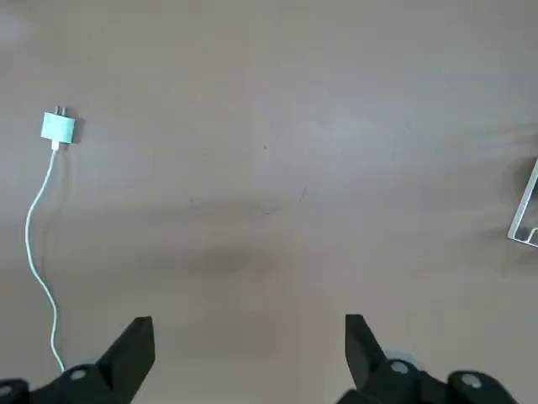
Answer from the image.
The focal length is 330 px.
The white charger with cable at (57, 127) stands 1.0 inches high.
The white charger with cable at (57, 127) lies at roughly 21.2 inches from the camera.
